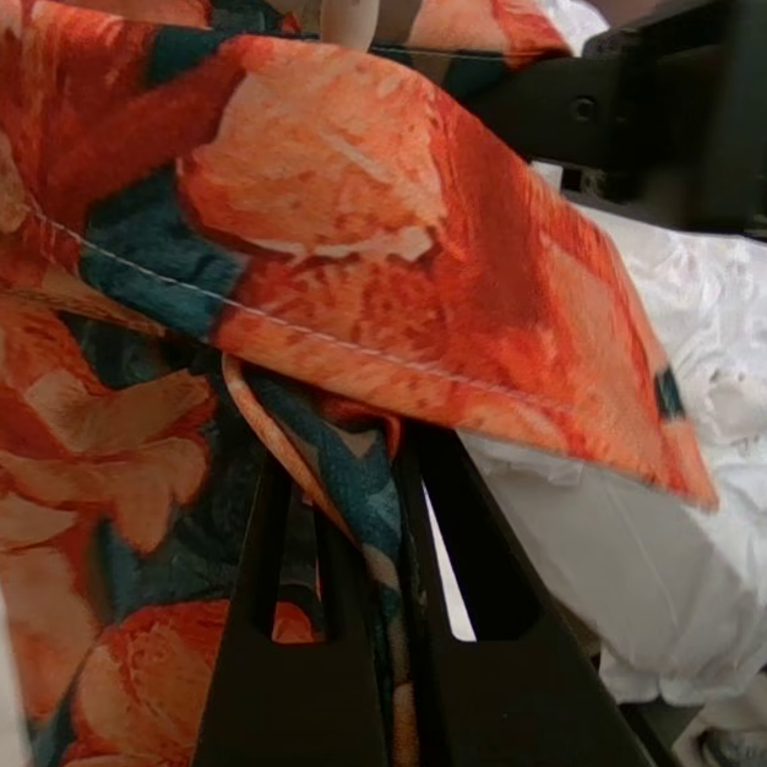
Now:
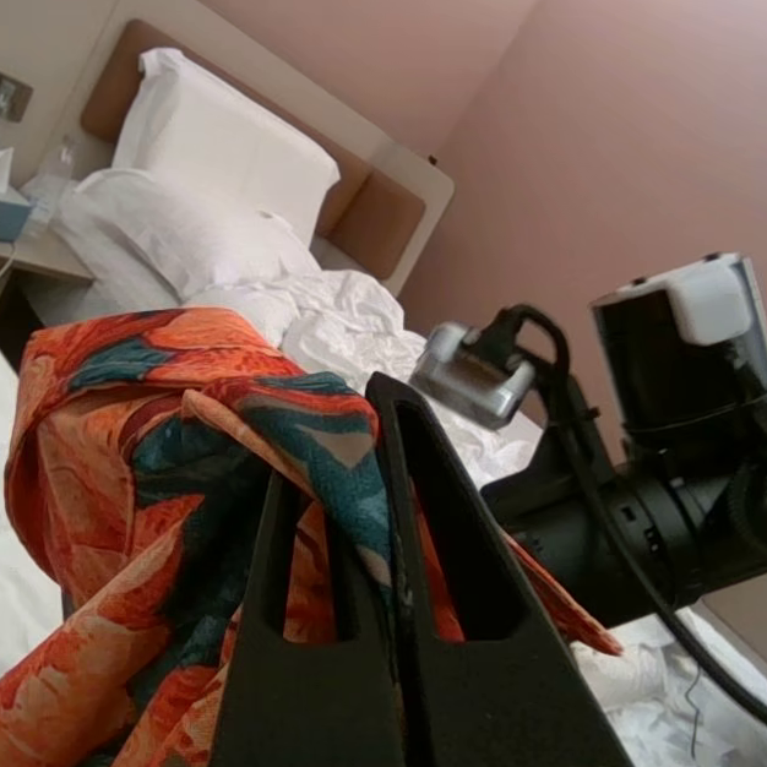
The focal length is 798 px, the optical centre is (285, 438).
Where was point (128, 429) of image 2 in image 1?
moved
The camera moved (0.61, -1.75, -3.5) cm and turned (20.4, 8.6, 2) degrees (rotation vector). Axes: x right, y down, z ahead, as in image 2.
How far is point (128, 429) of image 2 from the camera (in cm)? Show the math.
In image 1: it moved, so can't triangulate
Depth: about 13.3 cm
